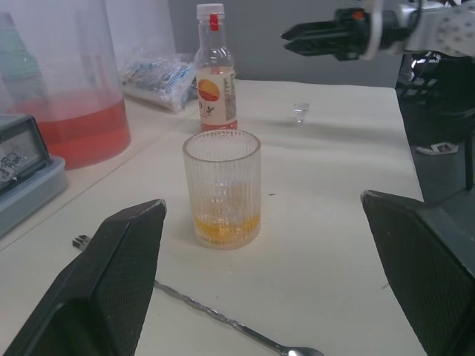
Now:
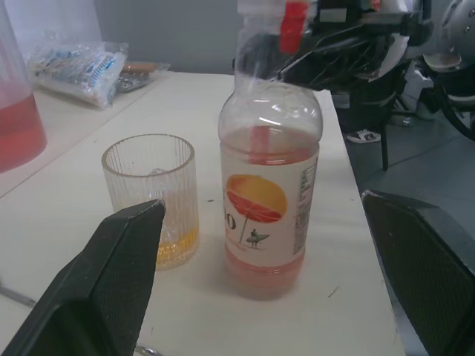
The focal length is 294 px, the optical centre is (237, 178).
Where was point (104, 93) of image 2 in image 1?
[178, 98]
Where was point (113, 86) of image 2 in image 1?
[186, 92]
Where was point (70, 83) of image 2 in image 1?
[150, 90]
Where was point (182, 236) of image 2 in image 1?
[245, 221]
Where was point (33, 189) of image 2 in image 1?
[121, 178]
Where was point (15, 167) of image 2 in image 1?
[107, 159]
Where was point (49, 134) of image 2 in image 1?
[132, 133]
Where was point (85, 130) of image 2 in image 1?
[162, 130]
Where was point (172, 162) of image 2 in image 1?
[239, 155]
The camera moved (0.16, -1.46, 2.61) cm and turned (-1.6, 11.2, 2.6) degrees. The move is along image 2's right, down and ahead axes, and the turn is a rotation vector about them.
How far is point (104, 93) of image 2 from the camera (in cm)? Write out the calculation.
In image 1: (178, 98)
Lens distortion: small
With the camera's turn undone = (178, 98) rotated by (1.6, -11.2, -2.6) degrees = (110, 88)
Disparity in x = 110 - 104 = 6 px, too small to triangulate
Depth by eye ~ 52.3 cm
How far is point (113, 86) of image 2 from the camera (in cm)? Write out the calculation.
In image 1: (186, 92)
Lens distortion: small
With the camera's turn undone = (186, 92) rotated by (1.6, -11.2, -2.6) degrees = (119, 82)
Disparity in x = 119 - 113 = 6 px, too small to triangulate
Depth by eye ~ 54.3 cm
